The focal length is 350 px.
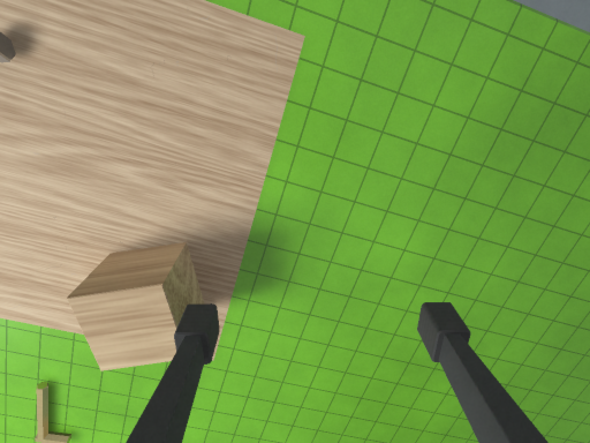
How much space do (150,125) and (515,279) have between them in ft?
0.868

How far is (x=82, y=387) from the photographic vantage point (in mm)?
269

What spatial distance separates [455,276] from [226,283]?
0.161 m

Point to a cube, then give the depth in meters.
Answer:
(136, 305), 0.183 meters

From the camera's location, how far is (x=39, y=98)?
189 mm

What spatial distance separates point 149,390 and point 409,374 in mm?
208

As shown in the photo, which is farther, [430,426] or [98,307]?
[430,426]

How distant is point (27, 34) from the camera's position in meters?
0.177

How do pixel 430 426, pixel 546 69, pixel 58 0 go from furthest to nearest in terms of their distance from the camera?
pixel 430 426 > pixel 546 69 > pixel 58 0

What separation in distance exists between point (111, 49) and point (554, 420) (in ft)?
1.445

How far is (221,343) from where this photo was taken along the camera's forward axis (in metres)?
0.259

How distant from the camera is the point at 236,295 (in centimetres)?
24.3

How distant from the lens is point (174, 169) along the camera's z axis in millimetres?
207

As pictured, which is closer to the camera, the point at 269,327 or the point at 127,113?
the point at 127,113

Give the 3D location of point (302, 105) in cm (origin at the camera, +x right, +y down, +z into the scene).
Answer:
(0.4, -6.6, 19.7)

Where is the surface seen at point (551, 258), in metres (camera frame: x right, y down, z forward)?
(0.180, 0.026, 0.243)

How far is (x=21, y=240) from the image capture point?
0.220 m

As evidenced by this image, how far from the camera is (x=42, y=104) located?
0.190m

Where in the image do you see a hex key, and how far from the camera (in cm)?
(44, 419), 27.2 cm
